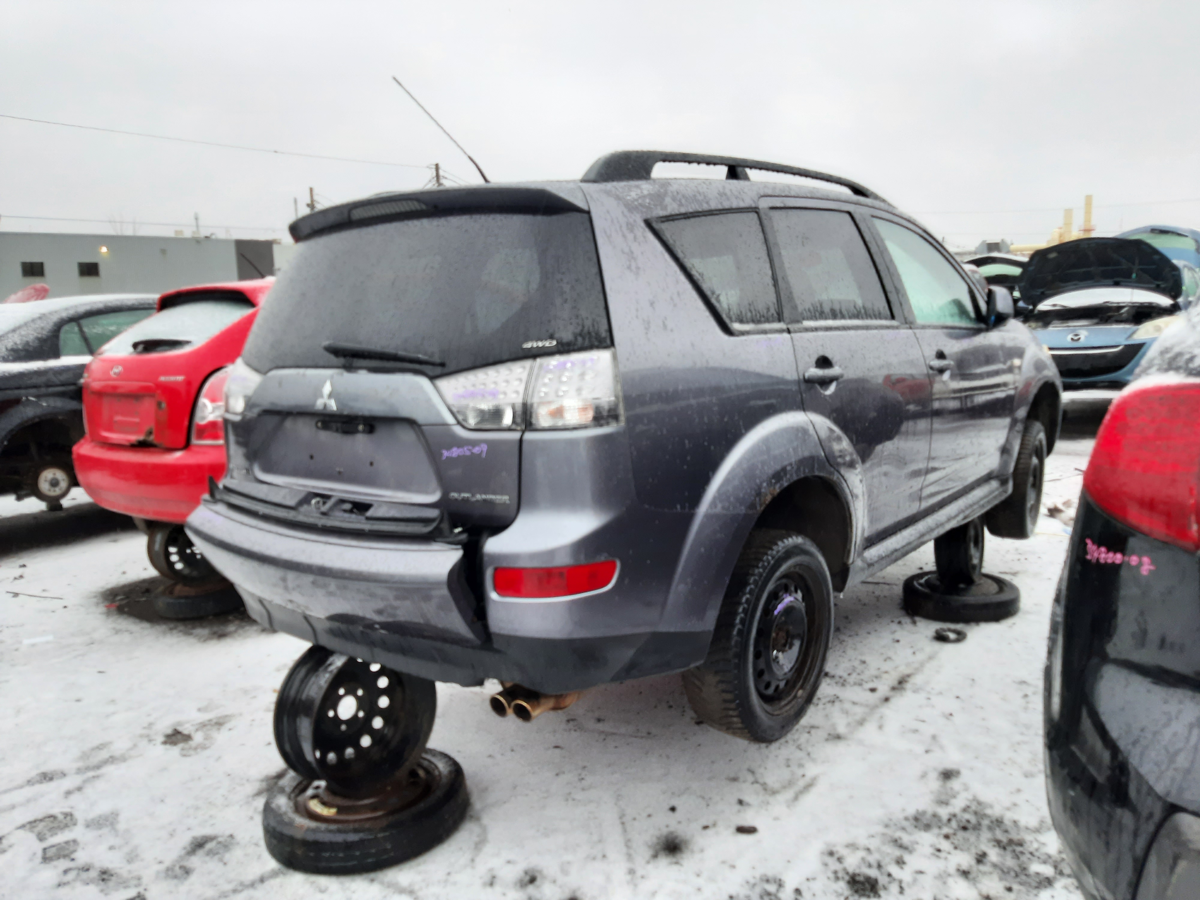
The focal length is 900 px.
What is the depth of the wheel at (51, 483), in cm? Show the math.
Edges: (53, 462), (53, 510)
Physical size ≈ 32.0 cm
Apparent size = 510 - 462 = 48 px
Distance = focal length * physical size / apparent size = 900 * 32.0 / 48 = 600.0 cm
